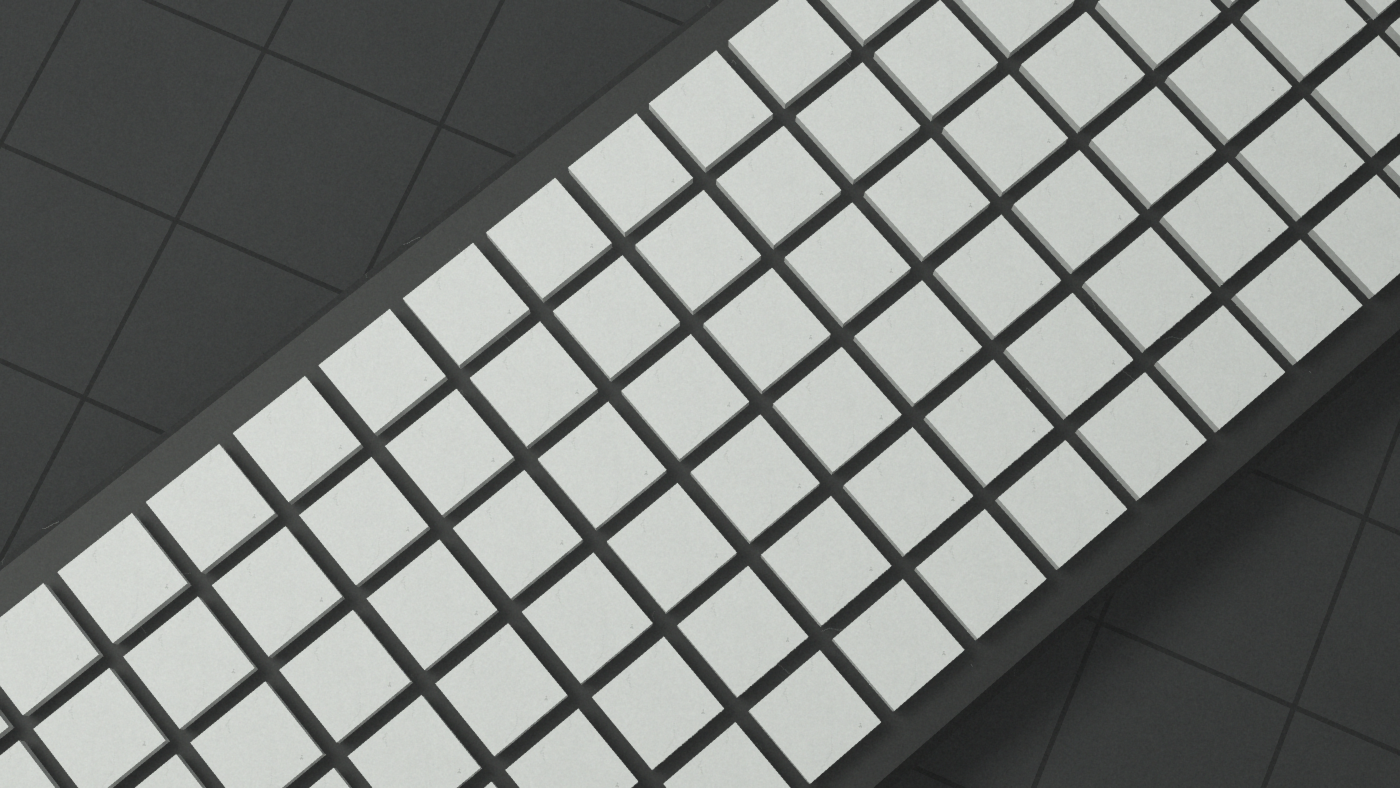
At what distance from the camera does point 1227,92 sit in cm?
37.2

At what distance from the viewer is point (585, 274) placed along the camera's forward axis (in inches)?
14.48

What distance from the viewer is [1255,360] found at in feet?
1.19

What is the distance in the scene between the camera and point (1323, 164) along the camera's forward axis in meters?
0.37

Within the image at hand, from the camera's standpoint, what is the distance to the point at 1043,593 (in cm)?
35.6

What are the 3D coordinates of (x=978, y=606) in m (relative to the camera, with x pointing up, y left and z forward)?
(-0.037, -0.048, 0.352)

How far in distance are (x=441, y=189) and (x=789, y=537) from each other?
0.314 ft

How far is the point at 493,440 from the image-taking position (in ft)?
1.18

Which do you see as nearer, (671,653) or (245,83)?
(671,653)

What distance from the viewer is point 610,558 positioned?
35.7 cm

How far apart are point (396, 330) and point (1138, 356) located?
0.434ft

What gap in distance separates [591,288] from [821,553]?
62 millimetres

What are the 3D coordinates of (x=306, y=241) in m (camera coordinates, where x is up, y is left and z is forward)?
(0.029, 0.074, 0.383)

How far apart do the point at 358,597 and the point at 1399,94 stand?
0.683 feet

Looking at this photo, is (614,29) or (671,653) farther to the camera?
(614,29)

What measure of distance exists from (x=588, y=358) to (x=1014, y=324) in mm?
77

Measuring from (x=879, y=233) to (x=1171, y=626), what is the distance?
0.09 meters

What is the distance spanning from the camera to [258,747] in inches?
13.64

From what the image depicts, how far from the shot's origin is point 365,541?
0.35 m

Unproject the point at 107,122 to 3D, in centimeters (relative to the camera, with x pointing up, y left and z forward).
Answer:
(5.2, 11.3, 38.8)
